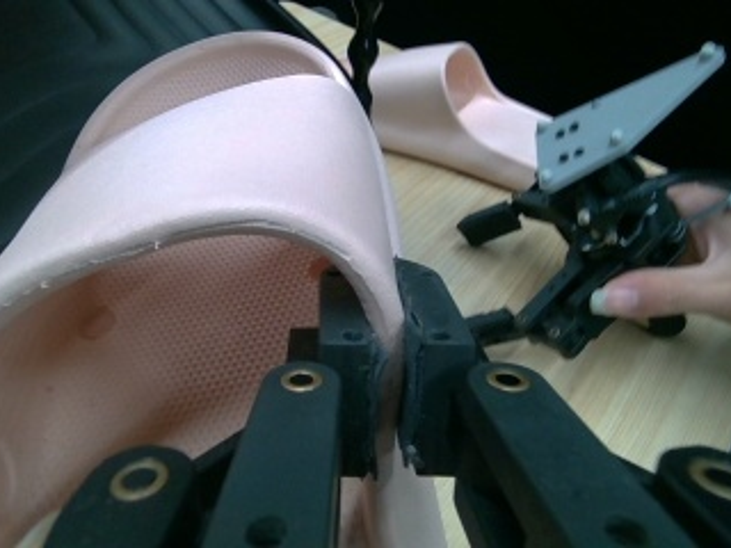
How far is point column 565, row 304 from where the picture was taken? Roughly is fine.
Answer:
28 centimetres
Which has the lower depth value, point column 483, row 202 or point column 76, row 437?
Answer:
point column 76, row 437
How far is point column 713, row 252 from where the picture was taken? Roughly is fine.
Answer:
27 centimetres
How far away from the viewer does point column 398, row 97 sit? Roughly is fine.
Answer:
41 centimetres
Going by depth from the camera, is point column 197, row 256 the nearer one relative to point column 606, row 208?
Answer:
yes
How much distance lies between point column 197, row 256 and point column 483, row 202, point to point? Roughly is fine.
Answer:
31 centimetres
